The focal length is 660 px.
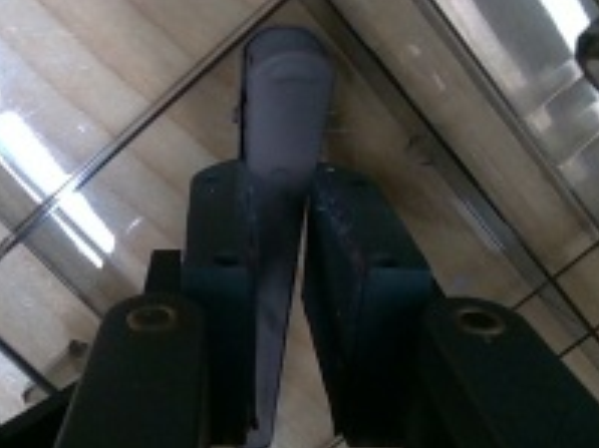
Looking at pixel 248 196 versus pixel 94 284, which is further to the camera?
pixel 94 284

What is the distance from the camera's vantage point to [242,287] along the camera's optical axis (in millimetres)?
75

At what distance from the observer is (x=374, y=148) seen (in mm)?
117

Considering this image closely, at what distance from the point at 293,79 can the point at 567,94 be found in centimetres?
6.0

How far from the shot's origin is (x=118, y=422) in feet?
0.185

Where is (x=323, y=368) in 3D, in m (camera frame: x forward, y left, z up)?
(0.089, -0.003, -0.019)

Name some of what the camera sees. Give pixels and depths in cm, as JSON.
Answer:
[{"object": "thin grey stick", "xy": [281, 112], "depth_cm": 8.6}]

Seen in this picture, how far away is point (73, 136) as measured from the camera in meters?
0.107

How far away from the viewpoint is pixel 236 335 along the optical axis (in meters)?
0.077

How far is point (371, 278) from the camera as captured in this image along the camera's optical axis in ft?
0.247

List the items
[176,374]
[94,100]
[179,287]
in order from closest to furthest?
[176,374]
[179,287]
[94,100]

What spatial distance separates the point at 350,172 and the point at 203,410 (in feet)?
0.150

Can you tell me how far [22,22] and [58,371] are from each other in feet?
0.206

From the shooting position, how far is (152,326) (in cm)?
7.0

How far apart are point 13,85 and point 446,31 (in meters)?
0.074

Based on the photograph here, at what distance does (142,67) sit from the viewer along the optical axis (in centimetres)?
10.6

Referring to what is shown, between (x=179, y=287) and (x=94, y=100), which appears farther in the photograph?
(x=94, y=100)

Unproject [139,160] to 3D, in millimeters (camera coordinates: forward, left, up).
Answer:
(111, 28, 11)
